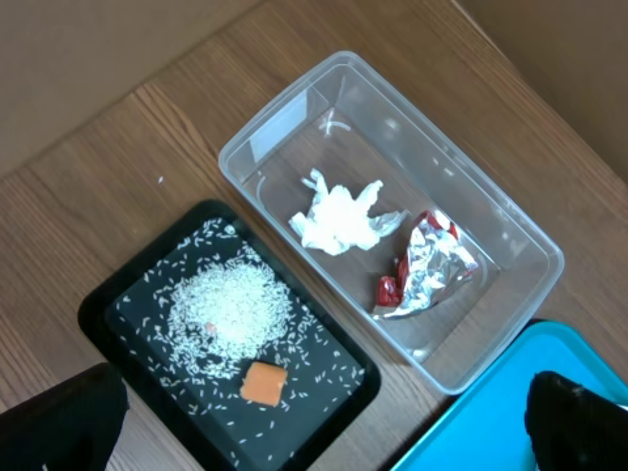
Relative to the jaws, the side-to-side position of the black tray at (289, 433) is 39mm left.
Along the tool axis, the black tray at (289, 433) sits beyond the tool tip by 239mm.
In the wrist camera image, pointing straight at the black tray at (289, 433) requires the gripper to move down.
